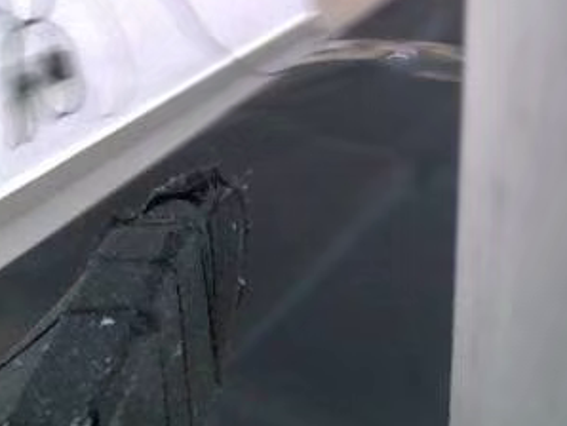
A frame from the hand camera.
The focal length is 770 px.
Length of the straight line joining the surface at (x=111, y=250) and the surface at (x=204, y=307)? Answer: roughly 1.2 centimeters
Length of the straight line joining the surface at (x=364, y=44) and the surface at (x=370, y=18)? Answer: roughly 6.2 centimeters
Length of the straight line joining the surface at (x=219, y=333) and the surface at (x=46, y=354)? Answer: roughly 2.0 centimeters
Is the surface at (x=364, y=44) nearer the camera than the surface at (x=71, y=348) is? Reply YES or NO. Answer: NO
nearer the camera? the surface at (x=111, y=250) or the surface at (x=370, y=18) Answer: The surface at (x=111, y=250).
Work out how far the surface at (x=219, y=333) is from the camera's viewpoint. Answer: Somewhere near 8.9 centimeters.
